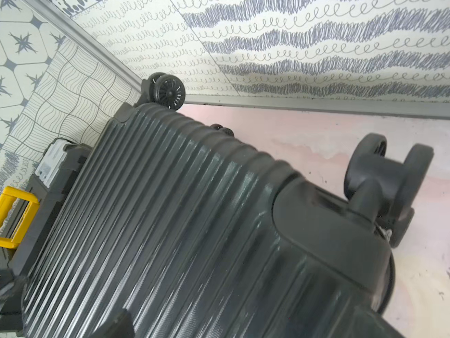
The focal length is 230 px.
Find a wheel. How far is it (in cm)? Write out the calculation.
Location: (168, 87)
Endpoints: (154, 84), (184, 97)
Apparent size = √((184 − 154)² + (97 − 84)²) = 33 px
Real size ≈ 4.9 cm
Depth = focal length × real size ÷ apparent size = 230 × 4.9 ÷ 33 = 34.2 cm
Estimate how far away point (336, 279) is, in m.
0.12
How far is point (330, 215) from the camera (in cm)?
14.3
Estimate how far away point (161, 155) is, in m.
0.24
